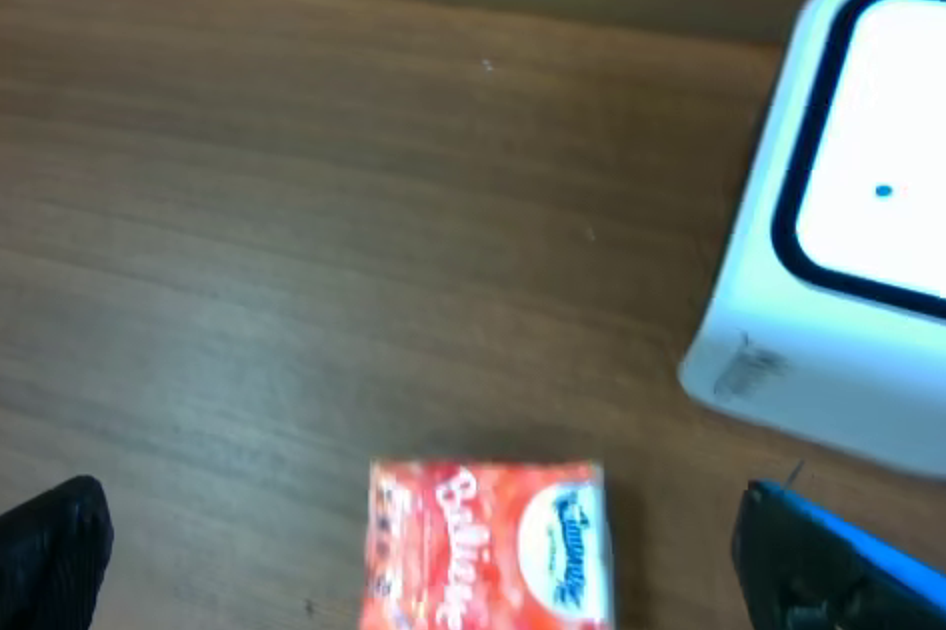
Distance from the claw tips to the white barcode scanner is estimated at 0.152 m.
In the wrist camera image, the vertical offset of the small red box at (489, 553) from the gripper's pointing line is 0.080 m down.
In this image, the small red box sits on the gripper's right.
To be level with the small red box, the gripper must still advance 0.065 m.
